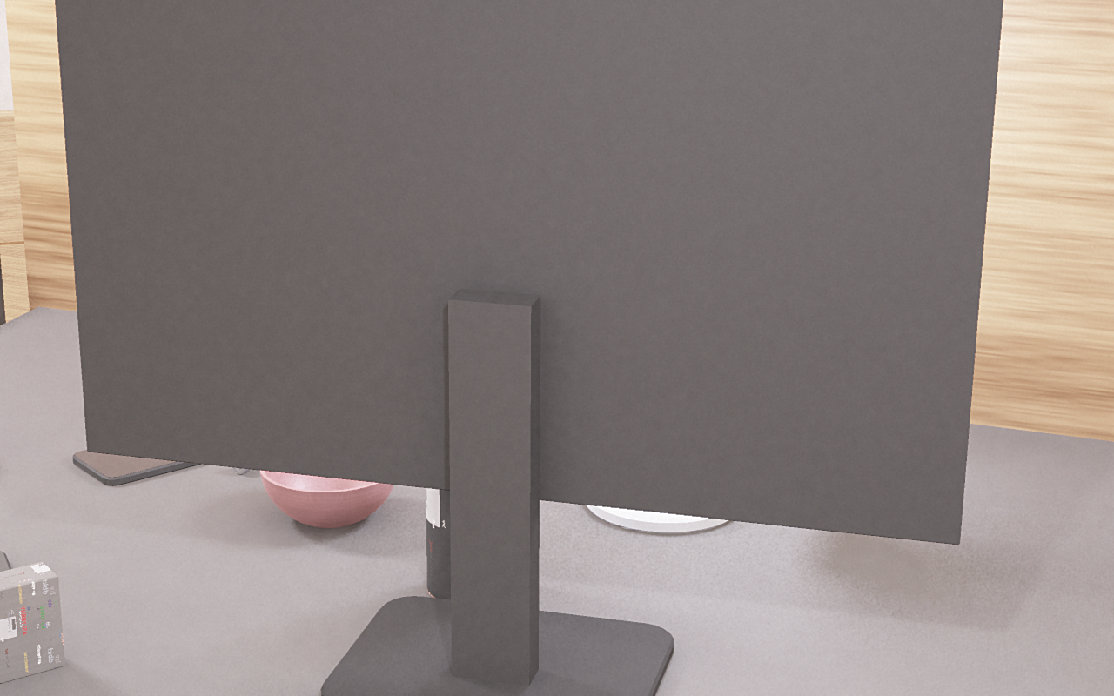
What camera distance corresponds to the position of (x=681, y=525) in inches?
63.27

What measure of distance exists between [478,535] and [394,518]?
12.94 inches

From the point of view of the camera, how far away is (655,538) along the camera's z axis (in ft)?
5.256

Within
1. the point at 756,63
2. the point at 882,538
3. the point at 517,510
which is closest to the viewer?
the point at 756,63

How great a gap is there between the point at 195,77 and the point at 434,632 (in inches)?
16.80

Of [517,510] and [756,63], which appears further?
[517,510]

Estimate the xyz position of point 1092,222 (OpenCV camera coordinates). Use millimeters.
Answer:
(476, -112, 1764)

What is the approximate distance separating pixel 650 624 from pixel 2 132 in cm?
183.8

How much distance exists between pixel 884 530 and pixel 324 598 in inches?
17.68

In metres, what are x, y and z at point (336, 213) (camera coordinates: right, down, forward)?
(-0.145, -0.088, 1.301)

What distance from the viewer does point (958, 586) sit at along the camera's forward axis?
1.522 m

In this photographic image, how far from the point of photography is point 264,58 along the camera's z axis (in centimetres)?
128.0

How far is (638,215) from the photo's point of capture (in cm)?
125.1

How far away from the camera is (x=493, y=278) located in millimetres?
1288

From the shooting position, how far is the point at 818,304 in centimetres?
124.0

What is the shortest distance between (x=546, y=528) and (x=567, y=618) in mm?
184

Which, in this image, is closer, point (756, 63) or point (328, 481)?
point (756, 63)

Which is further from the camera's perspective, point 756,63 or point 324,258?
point 324,258

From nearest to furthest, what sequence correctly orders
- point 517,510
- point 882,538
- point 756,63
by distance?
1. point 756,63
2. point 517,510
3. point 882,538

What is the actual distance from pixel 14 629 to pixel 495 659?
0.330 m

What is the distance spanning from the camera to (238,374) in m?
1.356

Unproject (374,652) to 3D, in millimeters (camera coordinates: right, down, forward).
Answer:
(-128, 214, 1389)

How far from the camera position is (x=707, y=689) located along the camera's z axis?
1364 millimetres
